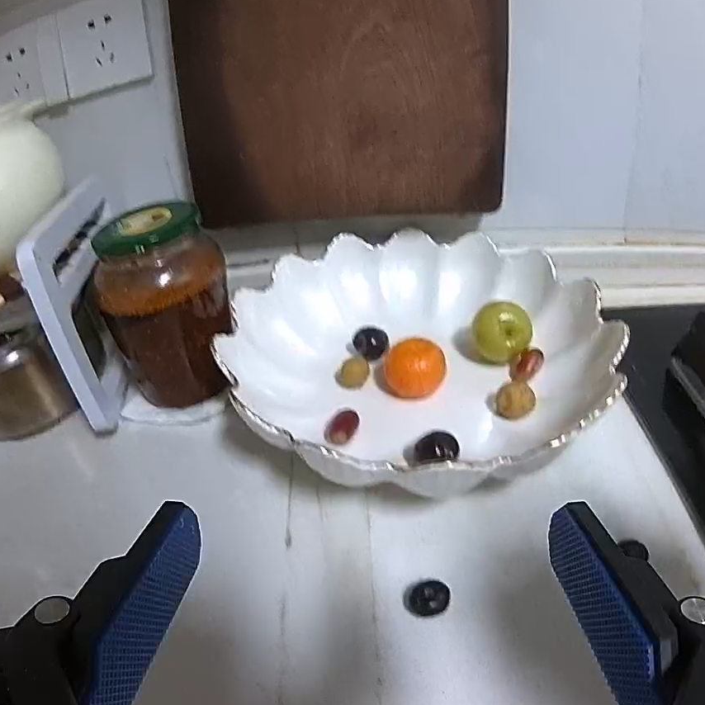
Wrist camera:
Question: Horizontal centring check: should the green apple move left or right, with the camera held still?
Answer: left

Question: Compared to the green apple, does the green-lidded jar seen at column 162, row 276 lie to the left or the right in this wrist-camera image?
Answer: left

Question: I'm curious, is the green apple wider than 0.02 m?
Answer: Yes.

